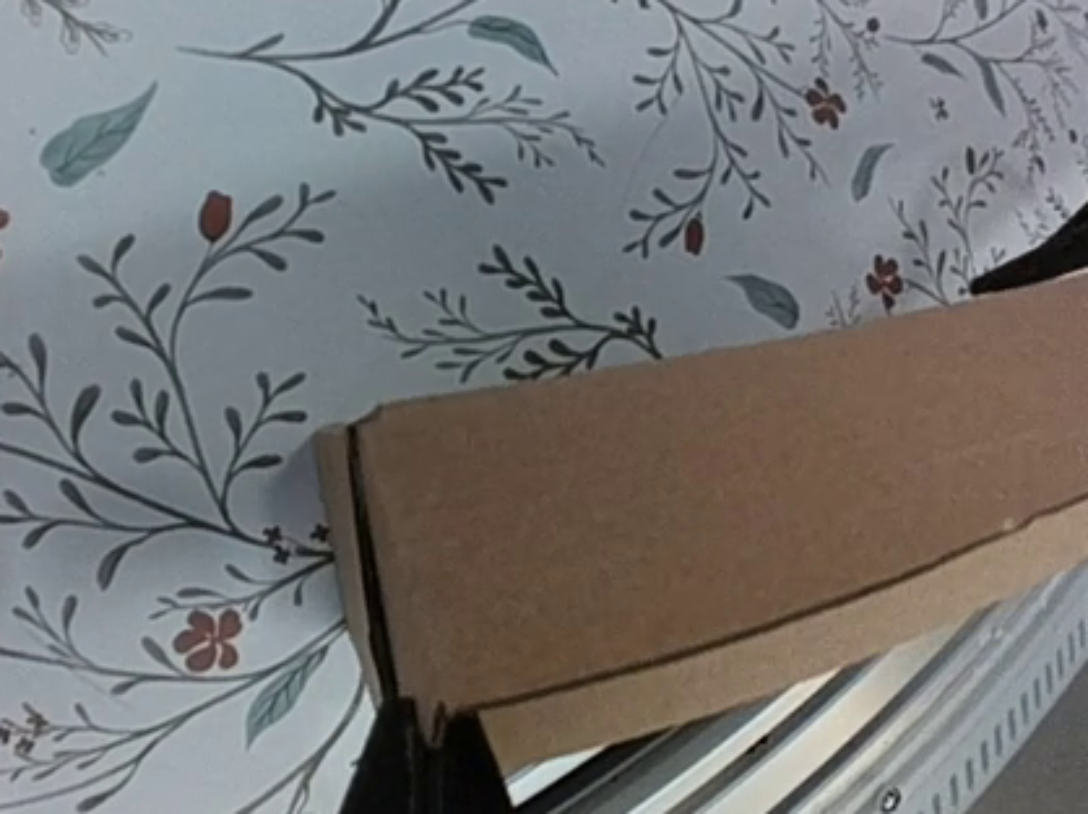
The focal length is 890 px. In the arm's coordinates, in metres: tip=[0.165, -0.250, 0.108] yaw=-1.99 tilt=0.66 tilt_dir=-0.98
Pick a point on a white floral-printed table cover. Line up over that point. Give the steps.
White floral-printed table cover: pixel (139, 74)
Where the gripper would land: (244, 560)
Gap right in the image ≈ -0.027 m
Gap up in the image ≈ 0.110 m
Image right, in the arm's axes = (cos(yaw), sin(yaw)) = (cos(-1.99), sin(-1.99)) = (-0.407, -0.913)
Image up, in the arm's axes = (-sin(yaw), cos(yaw)) = (0.913, -0.407)
Move = gap right × image right + gap up × image up = -0.027 × (-0.407, -0.913) + 0.110 × (0.913, -0.407) = (0.111, -0.020) m
New position = tip + move = (0.165, -0.250) + (0.111, -0.020) = (0.276, -0.270) m
Distance to move = √(0.111² + (-0.020)²) = 0.113 m
Lined up to begin with (within 0.02 m)? 0.113 ≥ 0.02, so no
